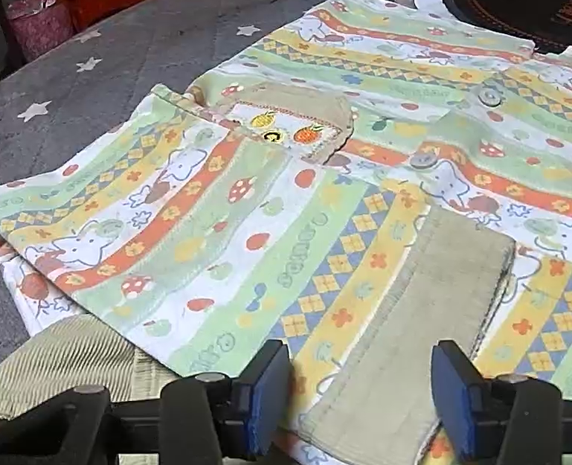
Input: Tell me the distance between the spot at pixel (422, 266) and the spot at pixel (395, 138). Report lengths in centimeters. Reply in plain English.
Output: Straight-line distance, the spot at pixel (422, 266) to the spot at pixel (395, 138): 9.3cm.
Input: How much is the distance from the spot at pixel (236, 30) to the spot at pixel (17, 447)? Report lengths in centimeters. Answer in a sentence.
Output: Going straight from the spot at pixel (236, 30) to the spot at pixel (17, 447) covers 36.7cm.
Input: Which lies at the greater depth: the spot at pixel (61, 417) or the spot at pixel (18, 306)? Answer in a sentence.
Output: For the spot at pixel (61, 417) versus the spot at pixel (18, 306), the deeper object is the spot at pixel (18, 306).
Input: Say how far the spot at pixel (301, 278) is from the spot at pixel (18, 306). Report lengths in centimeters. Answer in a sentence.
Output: The distance separating the spot at pixel (301, 278) and the spot at pixel (18, 306) is roughly 12.0cm.
